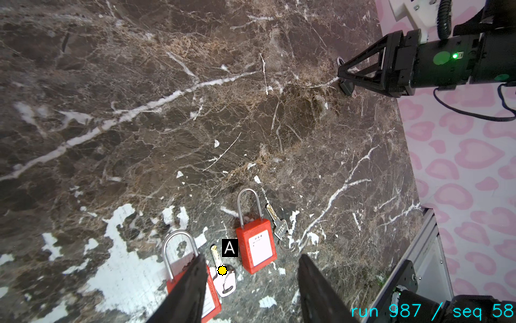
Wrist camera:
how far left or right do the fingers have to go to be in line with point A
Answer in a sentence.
That's 30mm left.
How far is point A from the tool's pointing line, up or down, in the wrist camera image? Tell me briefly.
103mm down relative to the gripper axis.
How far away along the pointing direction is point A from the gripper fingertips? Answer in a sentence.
Point A is 68mm ahead.
